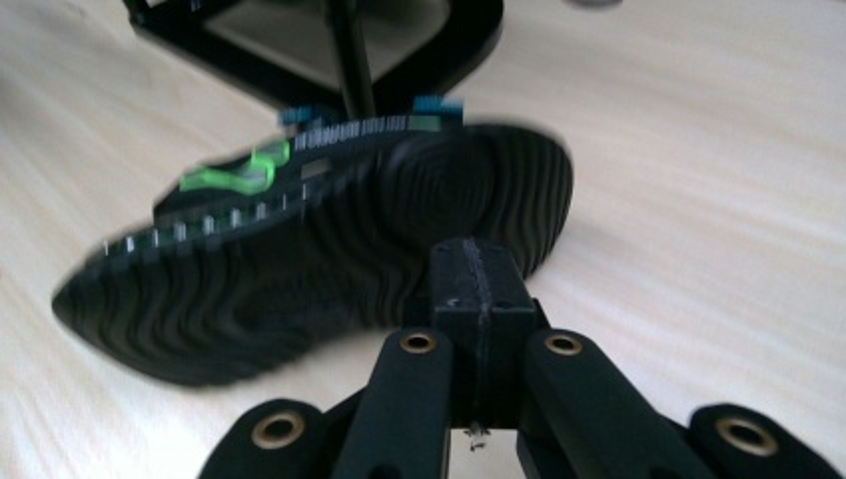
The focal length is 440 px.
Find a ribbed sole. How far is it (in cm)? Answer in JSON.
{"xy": [206, 306], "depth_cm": 13.9}
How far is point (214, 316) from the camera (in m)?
0.142
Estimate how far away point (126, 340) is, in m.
0.142
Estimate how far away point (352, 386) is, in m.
0.174
